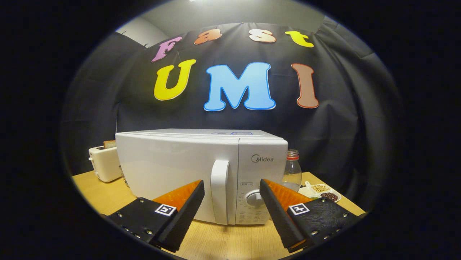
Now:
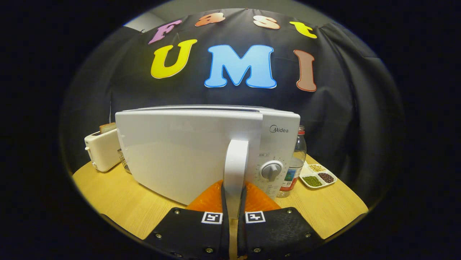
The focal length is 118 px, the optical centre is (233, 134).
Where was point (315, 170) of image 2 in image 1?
[318, 190]
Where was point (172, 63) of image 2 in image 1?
[173, 85]
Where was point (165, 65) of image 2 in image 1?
[167, 86]
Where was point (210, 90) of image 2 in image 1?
[210, 113]
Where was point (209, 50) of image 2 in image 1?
[207, 71]
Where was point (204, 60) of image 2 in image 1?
[203, 82]
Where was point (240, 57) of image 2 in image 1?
[238, 77]
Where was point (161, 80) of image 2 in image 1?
[164, 102]
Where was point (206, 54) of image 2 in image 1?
[205, 75]
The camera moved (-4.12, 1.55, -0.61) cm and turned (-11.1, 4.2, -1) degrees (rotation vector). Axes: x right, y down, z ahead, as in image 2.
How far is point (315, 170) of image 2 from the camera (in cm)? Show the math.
Match in image 1: (318, 190)
Lens distortion: too large to triangulate
Estimated depth: about 35.6 cm
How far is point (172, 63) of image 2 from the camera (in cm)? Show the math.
Match in image 1: (173, 85)
Lens distortion: too large to triangulate
Estimated depth: about 48.6 cm
